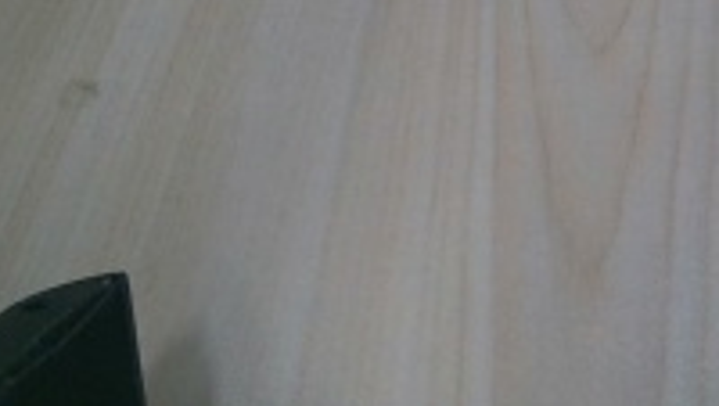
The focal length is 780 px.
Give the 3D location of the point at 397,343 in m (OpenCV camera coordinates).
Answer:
(0.005, 0.019, 0.102)

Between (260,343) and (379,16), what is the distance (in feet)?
0.19

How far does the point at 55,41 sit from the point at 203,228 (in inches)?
1.77

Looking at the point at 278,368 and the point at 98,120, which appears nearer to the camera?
the point at 278,368

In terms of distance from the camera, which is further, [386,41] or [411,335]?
[386,41]

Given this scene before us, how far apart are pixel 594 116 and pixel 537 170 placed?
0.01 metres

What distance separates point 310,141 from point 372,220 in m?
0.02

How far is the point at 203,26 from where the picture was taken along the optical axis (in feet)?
0.43

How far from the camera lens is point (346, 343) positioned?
102 mm

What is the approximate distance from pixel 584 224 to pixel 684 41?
0.130 feet

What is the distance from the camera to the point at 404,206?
11.2cm

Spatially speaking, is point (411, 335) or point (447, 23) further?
point (447, 23)

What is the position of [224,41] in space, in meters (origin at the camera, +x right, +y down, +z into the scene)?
(-0.021, -0.026, 0.131)

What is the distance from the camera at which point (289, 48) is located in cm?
12.9

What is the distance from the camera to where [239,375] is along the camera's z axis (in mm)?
101

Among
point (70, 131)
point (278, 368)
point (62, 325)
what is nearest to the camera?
point (62, 325)

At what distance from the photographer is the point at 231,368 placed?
102 millimetres

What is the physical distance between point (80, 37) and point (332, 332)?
0.07 meters

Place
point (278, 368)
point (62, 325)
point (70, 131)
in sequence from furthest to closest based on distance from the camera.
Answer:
1. point (70, 131)
2. point (278, 368)
3. point (62, 325)

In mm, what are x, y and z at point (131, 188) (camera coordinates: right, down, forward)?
(-33, -2, 117)

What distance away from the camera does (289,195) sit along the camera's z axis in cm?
11.5

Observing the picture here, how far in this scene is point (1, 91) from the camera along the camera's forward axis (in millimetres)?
128

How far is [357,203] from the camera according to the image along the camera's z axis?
0.371ft
